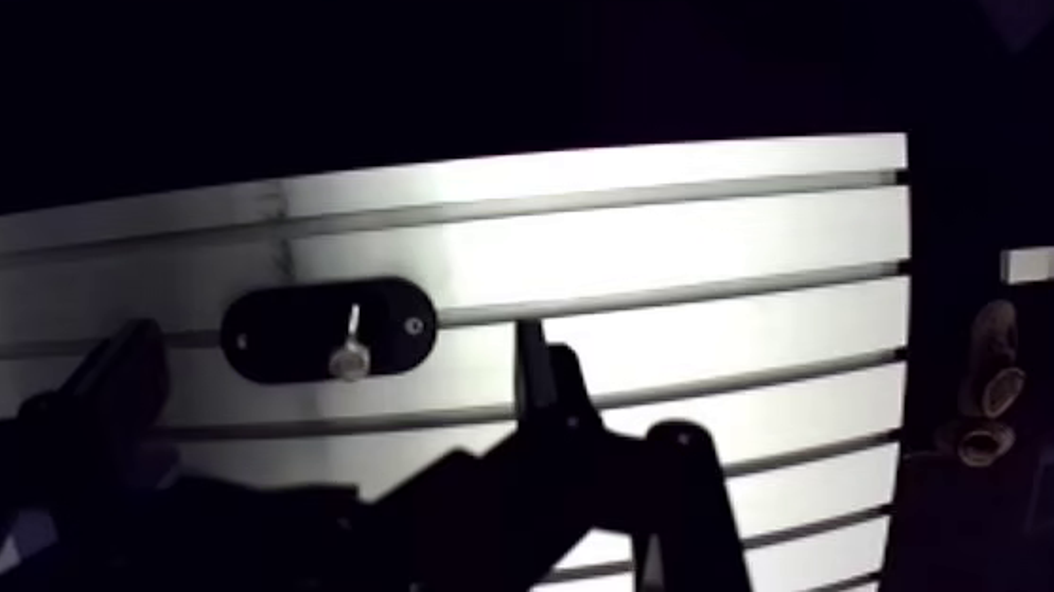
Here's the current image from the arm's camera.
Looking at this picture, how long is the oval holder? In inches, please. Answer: 4.2
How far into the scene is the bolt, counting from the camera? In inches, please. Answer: 11.5
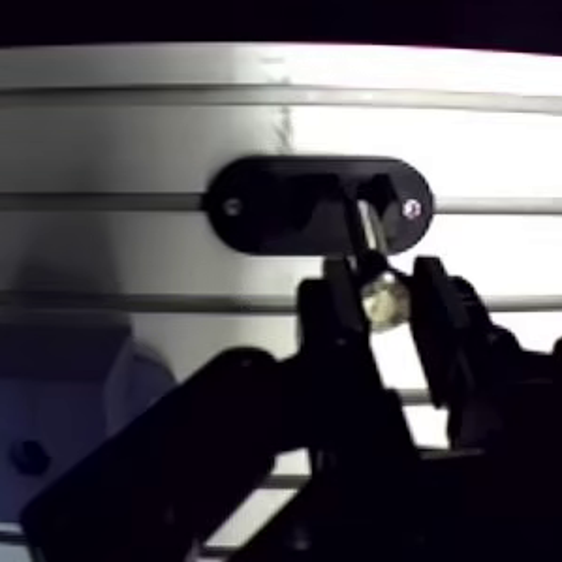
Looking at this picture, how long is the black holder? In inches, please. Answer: 4.2
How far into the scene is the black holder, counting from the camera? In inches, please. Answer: 12.6
